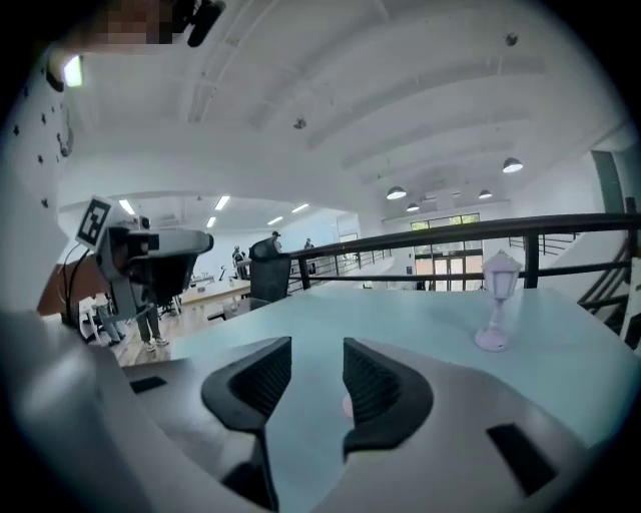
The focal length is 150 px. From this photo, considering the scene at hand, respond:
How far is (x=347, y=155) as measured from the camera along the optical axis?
3.811 metres

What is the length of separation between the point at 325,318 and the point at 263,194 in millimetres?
2992

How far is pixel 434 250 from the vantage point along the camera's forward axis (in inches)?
257.67

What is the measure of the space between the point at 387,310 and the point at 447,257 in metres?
8.190

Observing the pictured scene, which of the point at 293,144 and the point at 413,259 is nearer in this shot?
the point at 293,144

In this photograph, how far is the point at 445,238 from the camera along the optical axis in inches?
22.07

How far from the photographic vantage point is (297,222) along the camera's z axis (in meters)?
6.463

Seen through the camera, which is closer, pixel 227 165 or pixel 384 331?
pixel 384 331

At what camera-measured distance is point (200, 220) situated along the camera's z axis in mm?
5259

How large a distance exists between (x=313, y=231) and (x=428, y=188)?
5.108m

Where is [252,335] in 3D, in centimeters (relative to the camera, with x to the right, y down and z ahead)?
(-22.3, 24.3, 45.9)

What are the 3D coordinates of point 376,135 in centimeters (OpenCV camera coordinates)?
(141.9, -318.9, 302.3)

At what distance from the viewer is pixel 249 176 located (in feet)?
8.236

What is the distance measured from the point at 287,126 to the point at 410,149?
11.155 ft

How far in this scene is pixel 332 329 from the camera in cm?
44.9

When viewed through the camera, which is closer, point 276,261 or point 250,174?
point 276,261

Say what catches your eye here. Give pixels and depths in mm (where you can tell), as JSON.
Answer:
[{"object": "black railing", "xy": [442, 234], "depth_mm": 559}, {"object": "pink case", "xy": [347, 404]}]

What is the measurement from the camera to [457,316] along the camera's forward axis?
0.347m
